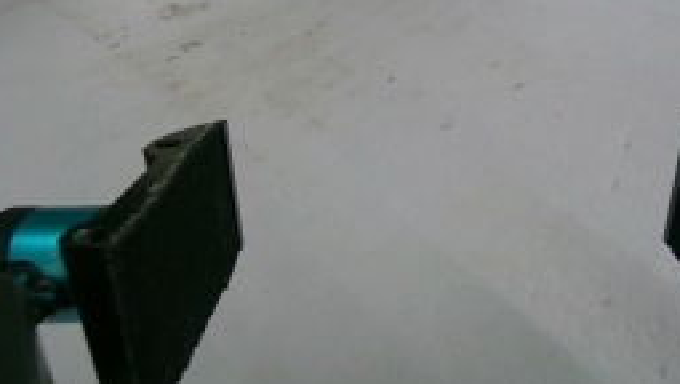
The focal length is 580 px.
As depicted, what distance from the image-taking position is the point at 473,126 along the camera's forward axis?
180mm

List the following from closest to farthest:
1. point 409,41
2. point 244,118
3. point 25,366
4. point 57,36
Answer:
point 25,366, point 244,118, point 409,41, point 57,36

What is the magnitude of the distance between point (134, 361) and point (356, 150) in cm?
11.3

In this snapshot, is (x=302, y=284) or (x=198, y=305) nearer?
(x=198, y=305)

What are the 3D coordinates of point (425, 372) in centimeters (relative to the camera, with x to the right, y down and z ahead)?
(1.9, 3.9, 12.6)

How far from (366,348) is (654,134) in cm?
11.0

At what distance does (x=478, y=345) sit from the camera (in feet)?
0.42

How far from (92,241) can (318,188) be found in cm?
9.9

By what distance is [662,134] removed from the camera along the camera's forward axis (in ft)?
0.55

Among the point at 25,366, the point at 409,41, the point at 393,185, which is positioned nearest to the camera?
the point at 25,366

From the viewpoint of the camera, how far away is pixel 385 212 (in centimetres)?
16.0

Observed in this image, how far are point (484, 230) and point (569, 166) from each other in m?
0.04

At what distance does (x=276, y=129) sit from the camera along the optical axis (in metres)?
0.19

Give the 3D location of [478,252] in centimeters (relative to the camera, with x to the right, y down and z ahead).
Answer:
(3.6, 1.5, 14.6)

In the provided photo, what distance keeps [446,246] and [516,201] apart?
0.03 metres

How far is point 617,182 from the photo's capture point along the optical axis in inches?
6.14

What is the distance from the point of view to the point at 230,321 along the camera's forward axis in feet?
0.47

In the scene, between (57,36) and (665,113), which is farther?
(57,36)

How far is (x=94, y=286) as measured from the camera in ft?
0.24

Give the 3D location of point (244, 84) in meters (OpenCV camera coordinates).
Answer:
(-0.033, -0.039, 0.211)

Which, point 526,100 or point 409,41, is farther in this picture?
point 409,41

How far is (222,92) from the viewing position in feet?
0.69

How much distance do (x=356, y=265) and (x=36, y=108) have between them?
13.7cm
